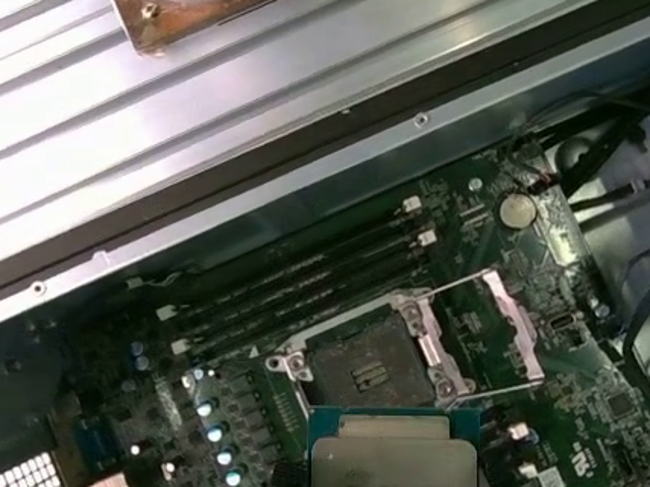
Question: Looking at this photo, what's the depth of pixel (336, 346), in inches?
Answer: 13.3 in

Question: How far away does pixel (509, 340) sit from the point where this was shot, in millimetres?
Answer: 334 mm

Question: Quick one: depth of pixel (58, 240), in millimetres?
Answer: 201 mm

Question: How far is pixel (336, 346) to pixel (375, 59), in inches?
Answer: 7.0 in

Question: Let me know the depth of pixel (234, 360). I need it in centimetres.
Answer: 34.4 cm

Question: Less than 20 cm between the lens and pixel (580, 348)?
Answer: no

